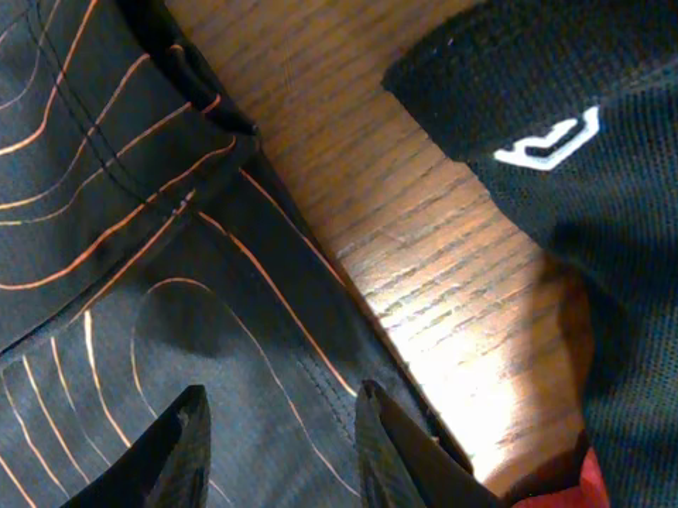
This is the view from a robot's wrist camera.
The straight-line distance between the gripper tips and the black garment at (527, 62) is 3.1 in.
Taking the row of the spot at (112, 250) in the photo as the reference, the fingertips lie below it.
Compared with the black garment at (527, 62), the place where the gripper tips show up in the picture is lower.
